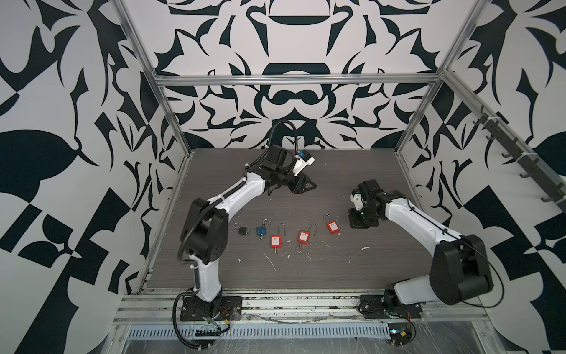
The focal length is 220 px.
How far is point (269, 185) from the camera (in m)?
0.69
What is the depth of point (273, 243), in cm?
88.4
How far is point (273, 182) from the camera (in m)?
0.71
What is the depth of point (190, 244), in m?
0.51
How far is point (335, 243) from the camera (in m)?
0.91
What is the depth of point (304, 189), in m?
0.80
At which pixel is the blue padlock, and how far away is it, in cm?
(262, 230), 92.7 cm
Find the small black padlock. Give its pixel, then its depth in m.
(241, 230), 0.940 m
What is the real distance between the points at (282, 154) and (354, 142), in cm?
68.0
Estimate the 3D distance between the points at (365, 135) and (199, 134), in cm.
91.3
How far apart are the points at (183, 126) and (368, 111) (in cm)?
95.0
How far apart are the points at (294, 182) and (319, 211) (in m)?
0.28
